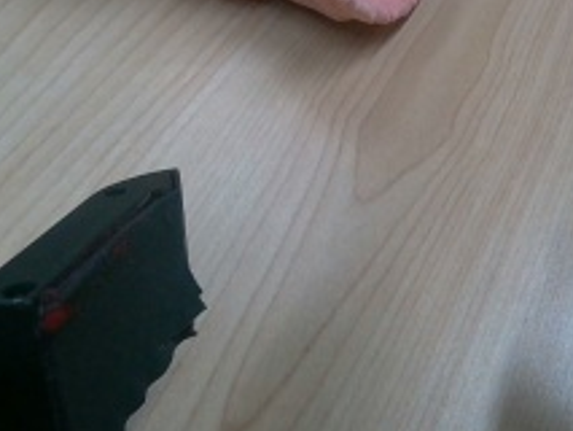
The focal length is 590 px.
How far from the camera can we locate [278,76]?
0.167 metres

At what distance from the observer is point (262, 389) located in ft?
0.394

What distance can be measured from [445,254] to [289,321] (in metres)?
0.039

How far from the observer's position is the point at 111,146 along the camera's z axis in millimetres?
157

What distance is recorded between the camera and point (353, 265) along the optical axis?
13.3 cm

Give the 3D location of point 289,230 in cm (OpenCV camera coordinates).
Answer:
(0.1, 0.3, 13.9)

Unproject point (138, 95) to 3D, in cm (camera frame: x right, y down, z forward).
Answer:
(-3.9, -3.3, 16.6)

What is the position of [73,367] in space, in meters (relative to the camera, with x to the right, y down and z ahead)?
(-0.024, 0.017, 0.072)

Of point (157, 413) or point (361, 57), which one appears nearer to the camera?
point (157, 413)

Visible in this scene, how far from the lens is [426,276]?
0.130 meters

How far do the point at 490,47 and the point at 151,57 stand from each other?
10.0 centimetres

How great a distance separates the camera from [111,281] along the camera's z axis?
0.259ft

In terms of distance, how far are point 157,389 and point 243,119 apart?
0.234 ft

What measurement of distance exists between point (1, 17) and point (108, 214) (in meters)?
0.131

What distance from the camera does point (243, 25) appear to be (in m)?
0.179

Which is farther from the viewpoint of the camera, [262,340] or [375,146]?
[375,146]

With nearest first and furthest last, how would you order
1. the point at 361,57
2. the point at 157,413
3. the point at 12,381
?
the point at 12,381, the point at 157,413, the point at 361,57

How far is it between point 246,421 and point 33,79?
112 mm

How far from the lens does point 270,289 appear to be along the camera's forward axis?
132 mm

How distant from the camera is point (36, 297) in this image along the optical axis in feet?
0.221

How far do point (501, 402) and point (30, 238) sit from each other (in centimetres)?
10.9

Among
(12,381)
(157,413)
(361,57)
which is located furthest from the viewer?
(361,57)

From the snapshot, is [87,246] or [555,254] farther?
[555,254]
